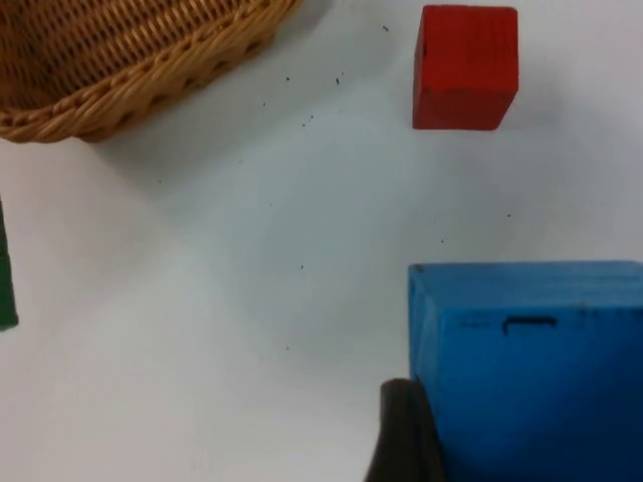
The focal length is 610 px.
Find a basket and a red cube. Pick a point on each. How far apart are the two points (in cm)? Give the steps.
Basket: at (90, 65), depth ~ 36.8 cm
Red cube: at (465, 84), depth ~ 31.2 cm
Difference in the image plane ~ 21.2 cm
Depth difference = 36.8 - 31.2 = 5.6 cm
Straight-line distance = sqrt(difference in the image plane**2 + depth difference**2) = sqrt(21.2**2 + 5.6**2) = 21.9 cm
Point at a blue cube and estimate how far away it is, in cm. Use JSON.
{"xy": [527, 348], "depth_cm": 9.6}
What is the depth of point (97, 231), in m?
0.36
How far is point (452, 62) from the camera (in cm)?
31.5
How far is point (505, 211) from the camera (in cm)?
34.8
